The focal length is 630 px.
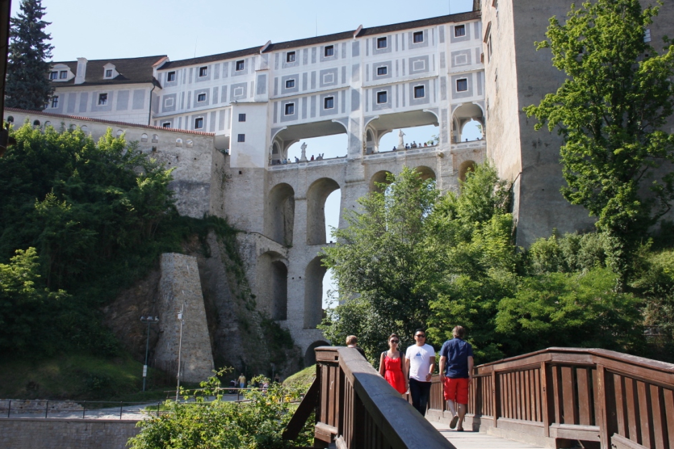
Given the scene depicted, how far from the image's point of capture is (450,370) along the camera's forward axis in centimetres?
889

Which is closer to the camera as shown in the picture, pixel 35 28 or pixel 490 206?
pixel 490 206

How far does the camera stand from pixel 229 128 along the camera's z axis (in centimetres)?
4862

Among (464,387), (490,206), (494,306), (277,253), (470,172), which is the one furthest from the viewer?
(277,253)

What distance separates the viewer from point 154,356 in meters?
33.4

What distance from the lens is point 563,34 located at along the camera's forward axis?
2117 cm

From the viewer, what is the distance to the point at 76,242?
3340 cm

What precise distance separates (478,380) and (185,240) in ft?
109

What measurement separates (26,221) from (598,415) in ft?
110

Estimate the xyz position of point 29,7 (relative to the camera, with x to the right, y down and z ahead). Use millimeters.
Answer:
(-23609, -16652, 48290)

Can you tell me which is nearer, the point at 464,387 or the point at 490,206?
the point at 464,387

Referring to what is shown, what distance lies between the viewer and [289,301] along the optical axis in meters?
43.8

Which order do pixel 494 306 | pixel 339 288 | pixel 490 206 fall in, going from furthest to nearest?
pixel 490 206 → pixel 339 288 → pixel 494 306

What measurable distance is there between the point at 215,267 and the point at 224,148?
12113 mm

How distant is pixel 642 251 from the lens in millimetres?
19840

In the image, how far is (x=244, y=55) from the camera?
49.7m

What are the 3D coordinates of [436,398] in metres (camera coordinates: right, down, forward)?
(2.13, 3.72, 13.43)

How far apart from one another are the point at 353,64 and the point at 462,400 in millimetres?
40416

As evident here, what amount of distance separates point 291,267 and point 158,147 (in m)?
12.8

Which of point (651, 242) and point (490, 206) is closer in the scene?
point (651, 242)

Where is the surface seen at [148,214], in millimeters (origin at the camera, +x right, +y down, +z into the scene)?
(-11124, -595, 37073)

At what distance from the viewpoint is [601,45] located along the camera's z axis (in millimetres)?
20430

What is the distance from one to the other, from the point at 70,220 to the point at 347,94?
854 inches
